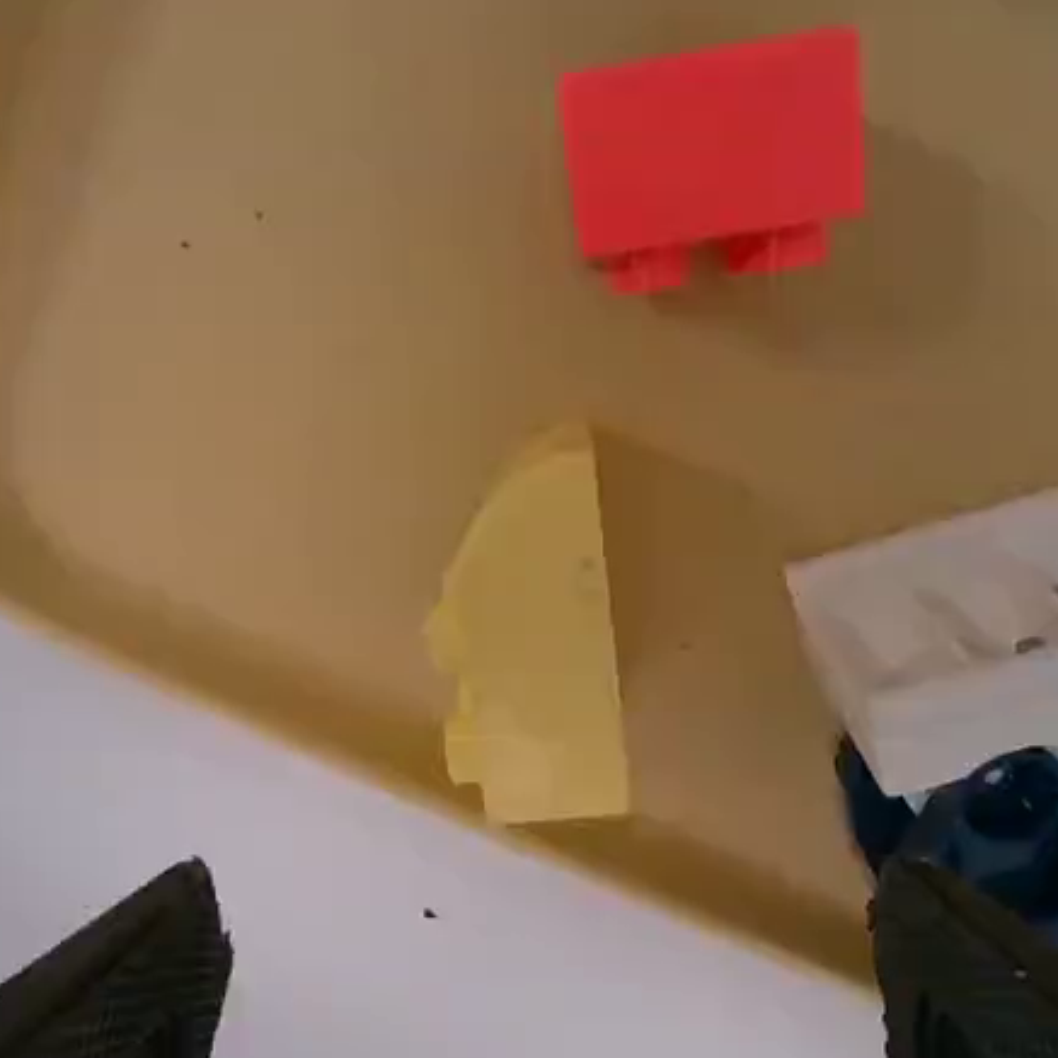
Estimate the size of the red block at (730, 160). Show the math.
True size ≈ 3.3 cm
Endpoints: (570, 186), (862, 140)
Size in pixels = √((862 − 570)² + (186 − 140)²) = 296 px
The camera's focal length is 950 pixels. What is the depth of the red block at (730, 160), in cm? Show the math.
Depth = focal length × true size / size in pixels = 950 × 3.3 / 296 = 10.6 cm
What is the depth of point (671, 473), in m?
0.148
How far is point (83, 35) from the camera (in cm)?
13.3
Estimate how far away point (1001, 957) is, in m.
0.070
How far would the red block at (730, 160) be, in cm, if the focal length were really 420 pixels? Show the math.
Depth = focal length × true size / size in pixels = 420 × 3.3 / 296 = 4.7 cm
